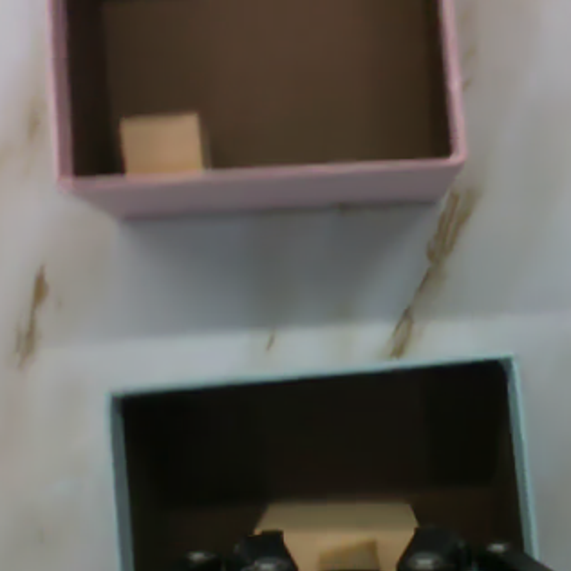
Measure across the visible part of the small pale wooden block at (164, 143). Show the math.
Real size ≈ 3.1 cm
Edges: (124, 146), (204, 142)
Size in pixels = √((204 - 124)² + (146 - 142)²) = 80 px
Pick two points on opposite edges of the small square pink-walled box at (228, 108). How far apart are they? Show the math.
Real size ≈ 14.5 cm
Edges: (53, 108), (461, 108)
Size in pixels = 461 - 53 = 408 px
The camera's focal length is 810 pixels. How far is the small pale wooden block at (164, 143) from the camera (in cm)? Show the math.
Distance = focal length × real size / size in pixels = 810 × 3.1 / 80 = 31.4 cm
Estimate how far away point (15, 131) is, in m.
0.355
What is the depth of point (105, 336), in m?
0.351
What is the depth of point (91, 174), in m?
0.319
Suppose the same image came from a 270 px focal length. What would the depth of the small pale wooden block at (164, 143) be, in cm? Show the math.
Distance = focal length × real size / size in pixels = 270 × 3.1 / 80 = 10.5 cm
